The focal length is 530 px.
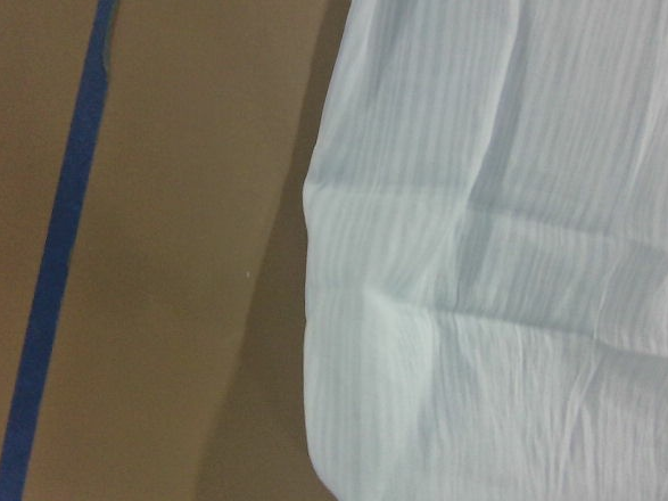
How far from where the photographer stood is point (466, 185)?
0.20 m

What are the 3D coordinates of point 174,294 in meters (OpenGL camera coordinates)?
(-0.058, -0.016, -0.192)

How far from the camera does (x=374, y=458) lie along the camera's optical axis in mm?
170

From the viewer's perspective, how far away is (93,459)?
0.19 metres

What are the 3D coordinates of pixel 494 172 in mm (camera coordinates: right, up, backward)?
(62, 30, -207)

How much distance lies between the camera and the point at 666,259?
0.22 meters

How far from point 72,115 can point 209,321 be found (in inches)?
3.45

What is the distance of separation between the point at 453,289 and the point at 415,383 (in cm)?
3.9

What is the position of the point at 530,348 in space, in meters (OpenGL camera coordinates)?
(0.078, -0.039, -0.212)

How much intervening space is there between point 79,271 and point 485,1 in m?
0.18

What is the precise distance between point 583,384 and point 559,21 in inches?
5.69

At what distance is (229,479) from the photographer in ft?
0.64

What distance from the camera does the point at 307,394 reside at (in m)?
0.18

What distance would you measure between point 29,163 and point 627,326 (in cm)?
23.7

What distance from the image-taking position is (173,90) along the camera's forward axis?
0.625 feet

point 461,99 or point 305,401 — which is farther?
point 461,99

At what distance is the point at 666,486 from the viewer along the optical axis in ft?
0.72

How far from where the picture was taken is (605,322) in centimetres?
21.6

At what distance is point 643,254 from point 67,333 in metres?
0.22
